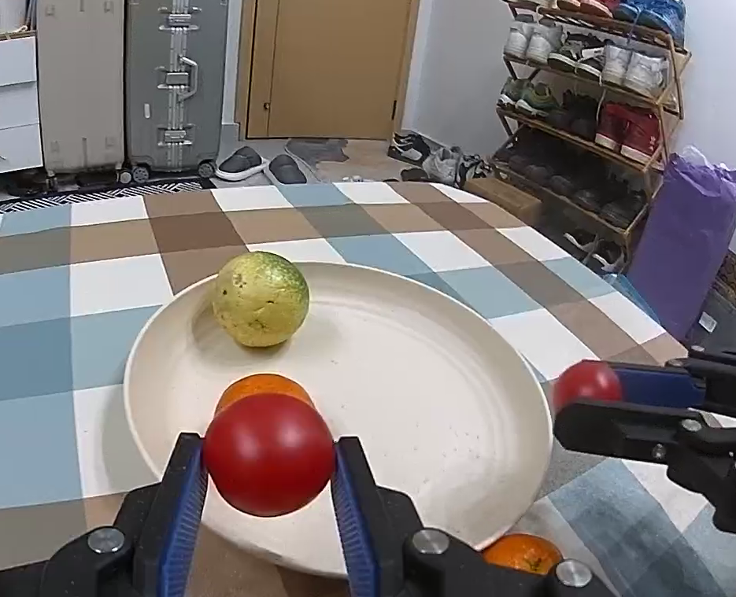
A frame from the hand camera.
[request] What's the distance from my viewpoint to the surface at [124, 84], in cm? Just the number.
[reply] 137.2
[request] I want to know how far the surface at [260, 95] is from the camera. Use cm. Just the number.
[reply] 212.3
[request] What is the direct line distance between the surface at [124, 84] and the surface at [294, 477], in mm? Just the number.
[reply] 1678
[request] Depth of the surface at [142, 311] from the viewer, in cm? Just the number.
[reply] 26.4
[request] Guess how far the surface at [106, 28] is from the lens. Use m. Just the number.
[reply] 1.216
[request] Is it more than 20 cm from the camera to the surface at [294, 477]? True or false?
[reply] false
